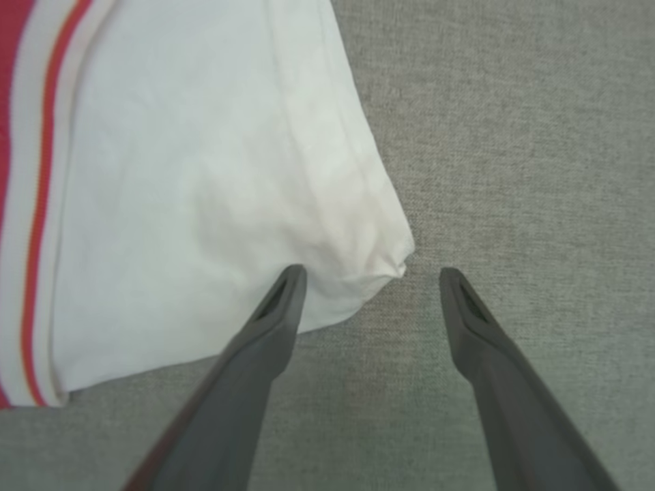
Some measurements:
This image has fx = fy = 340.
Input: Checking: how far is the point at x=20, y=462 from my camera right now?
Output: 112 millimetres.
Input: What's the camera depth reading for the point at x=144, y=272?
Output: 104 millimetres.
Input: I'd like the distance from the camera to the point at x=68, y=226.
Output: 106 millimetres.
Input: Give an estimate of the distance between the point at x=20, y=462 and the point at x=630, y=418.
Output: 213 millimetres.
